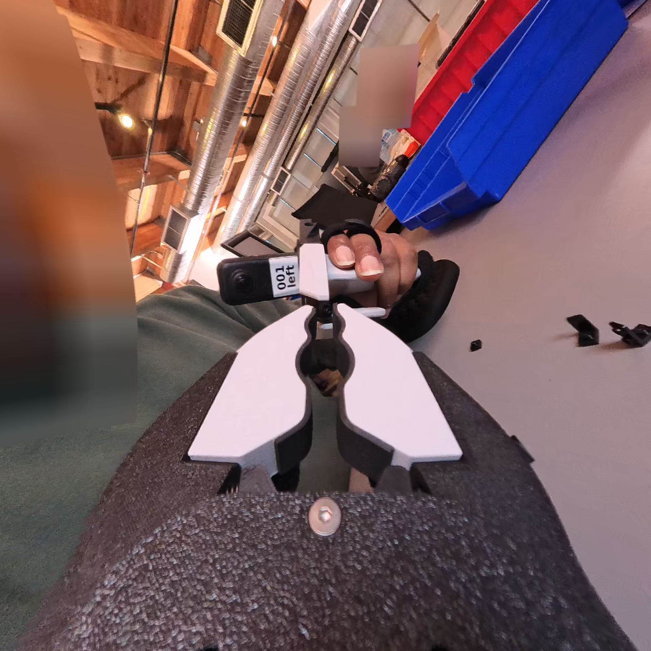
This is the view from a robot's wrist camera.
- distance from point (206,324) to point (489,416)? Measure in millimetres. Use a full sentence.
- The direct distance between point (206,324) and point (489,416) works out to 370 millimetres.
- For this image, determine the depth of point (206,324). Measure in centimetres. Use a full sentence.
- The depth of point (206,324) is 37.8 centimetres.
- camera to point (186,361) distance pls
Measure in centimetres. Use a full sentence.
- The camera is separated from point (186,361) by 30.9 centimetres.
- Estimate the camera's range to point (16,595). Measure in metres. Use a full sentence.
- Point (16,595) lies at roughly 0.166 metres from the camera.
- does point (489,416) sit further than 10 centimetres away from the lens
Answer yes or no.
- No.
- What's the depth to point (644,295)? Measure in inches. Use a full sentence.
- The distance between the lens and point (644,295) is 5.7 inches.
